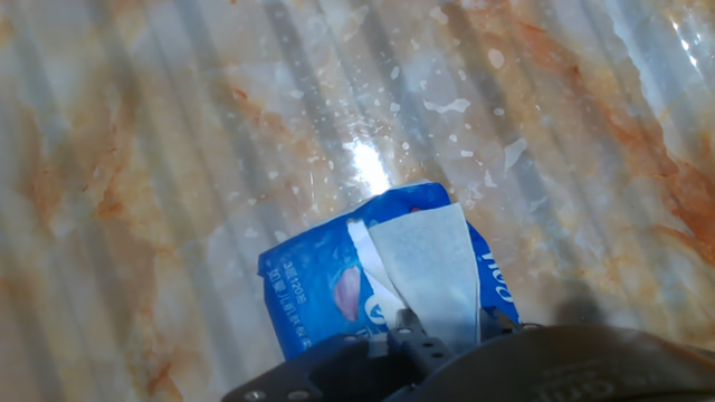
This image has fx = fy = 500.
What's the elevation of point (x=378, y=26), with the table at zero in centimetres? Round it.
0

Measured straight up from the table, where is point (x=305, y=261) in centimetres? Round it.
6

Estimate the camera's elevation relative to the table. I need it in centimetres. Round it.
27

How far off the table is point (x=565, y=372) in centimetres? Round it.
19

